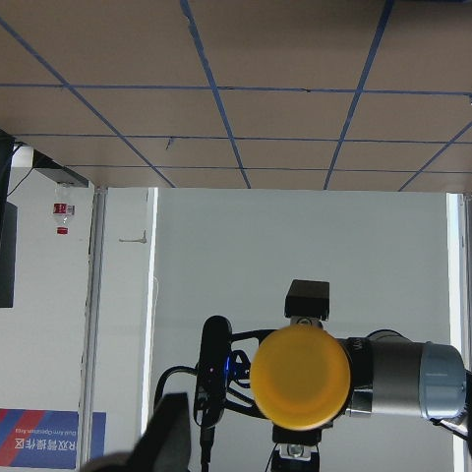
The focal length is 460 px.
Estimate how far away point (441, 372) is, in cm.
46.1
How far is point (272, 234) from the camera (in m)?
2.559
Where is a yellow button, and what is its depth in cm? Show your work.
Pixel: (300, 366)
Edges: (299, 324), (299, 430)
Size in the image = 430 - 324 = 106 px
True size: about 6.1 cm
Distance = focal length * true size / size in the image = 460 * 6.1 / 106 = 26.5 cm
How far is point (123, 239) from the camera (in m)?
2.588
